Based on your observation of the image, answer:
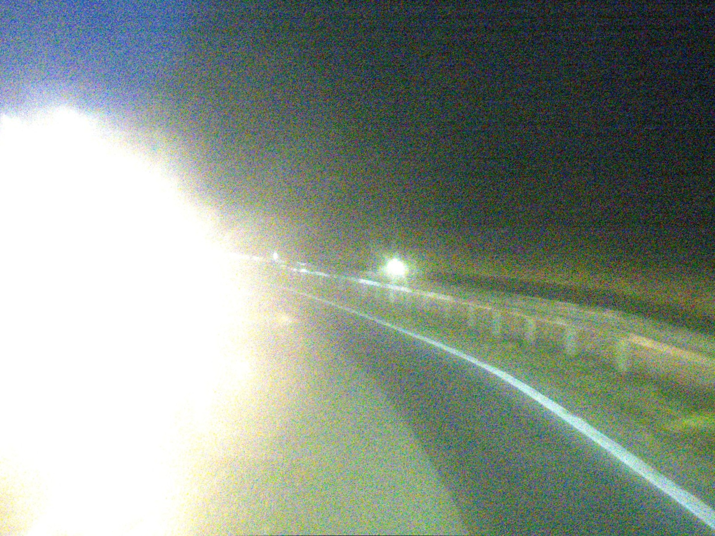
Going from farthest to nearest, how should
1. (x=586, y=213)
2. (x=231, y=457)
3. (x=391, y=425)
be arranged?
(x=586, y=213) > (x=391, y=425) > (x=231, y=457)

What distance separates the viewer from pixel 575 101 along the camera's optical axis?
31.8 m

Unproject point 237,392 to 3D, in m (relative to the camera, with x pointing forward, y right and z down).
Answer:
(15.92, -1.25, 1.29)

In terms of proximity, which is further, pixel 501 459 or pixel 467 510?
pixel 501 459

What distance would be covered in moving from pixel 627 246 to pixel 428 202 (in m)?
25.3

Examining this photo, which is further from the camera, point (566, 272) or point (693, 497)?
point (566, 272)

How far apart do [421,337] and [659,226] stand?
4272mm

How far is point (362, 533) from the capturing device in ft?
27.0

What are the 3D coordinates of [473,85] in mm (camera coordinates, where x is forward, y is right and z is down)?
(40791, 3088, -4841)

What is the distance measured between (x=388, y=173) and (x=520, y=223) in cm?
2457

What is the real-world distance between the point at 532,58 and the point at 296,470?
2568 centimetres

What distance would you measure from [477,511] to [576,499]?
104 centimetres

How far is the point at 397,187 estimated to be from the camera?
55.4m

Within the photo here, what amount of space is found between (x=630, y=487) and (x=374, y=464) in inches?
70.9

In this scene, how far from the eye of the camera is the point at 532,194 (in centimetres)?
3654

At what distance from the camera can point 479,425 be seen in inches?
516

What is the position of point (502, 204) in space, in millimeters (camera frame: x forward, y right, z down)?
(38751, 3653, -1602)

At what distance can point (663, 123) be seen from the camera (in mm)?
26906

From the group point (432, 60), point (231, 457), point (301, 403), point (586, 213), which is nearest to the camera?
point (231, 457)

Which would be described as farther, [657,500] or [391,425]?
[391,425]

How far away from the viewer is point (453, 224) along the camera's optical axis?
42.0m

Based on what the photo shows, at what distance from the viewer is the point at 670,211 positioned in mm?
25598

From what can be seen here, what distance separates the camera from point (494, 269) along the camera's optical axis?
32.0m
